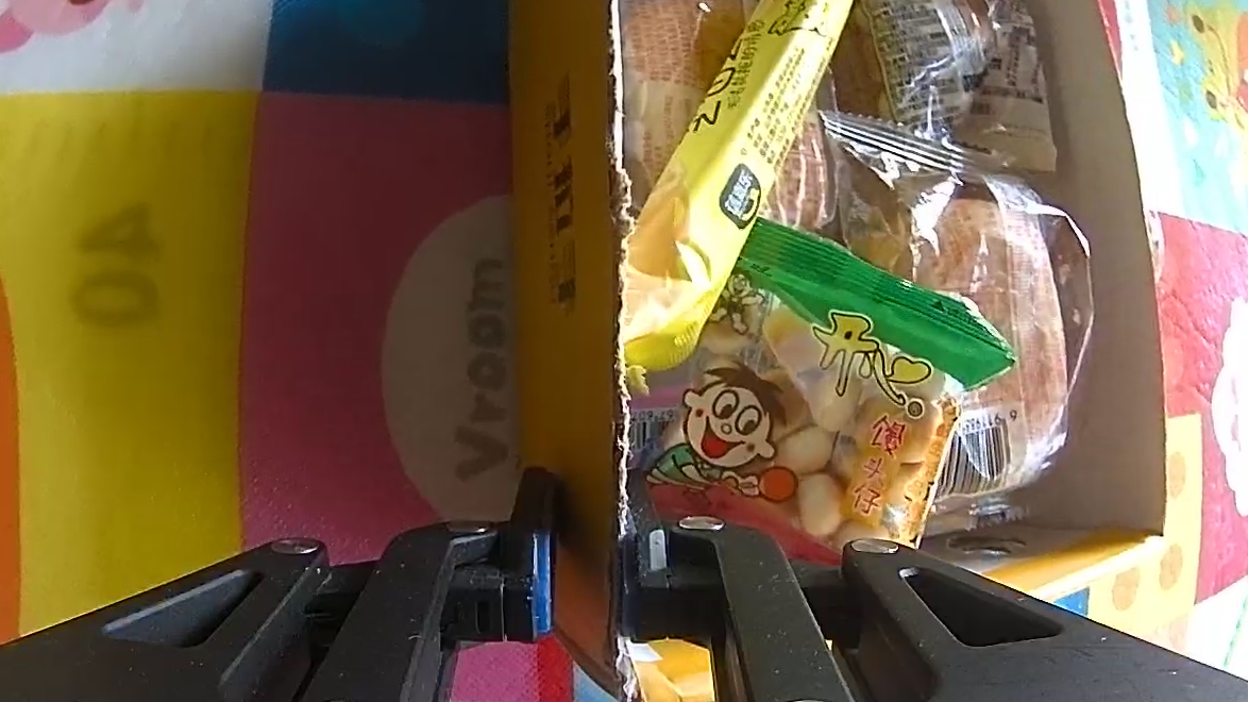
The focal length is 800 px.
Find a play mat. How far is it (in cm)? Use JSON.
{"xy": [43, 235], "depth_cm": 16.6}
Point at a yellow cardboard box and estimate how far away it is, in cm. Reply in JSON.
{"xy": [563, 193], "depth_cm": 14.4}
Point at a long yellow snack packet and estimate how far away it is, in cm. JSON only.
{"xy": [760, 107], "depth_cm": 15.7}
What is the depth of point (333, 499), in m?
0.18
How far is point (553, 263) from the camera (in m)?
0.15
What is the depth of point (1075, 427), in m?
0.19
